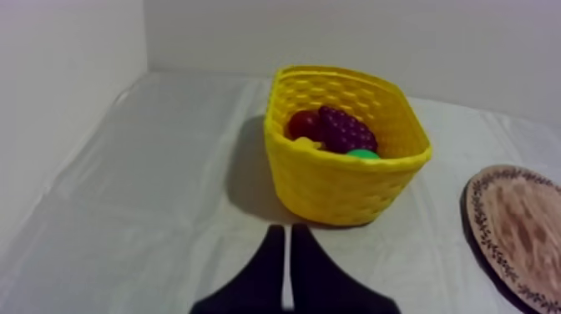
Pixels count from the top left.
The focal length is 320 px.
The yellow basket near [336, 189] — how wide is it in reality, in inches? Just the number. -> 6.4
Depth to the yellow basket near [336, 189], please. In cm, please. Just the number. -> 31.9
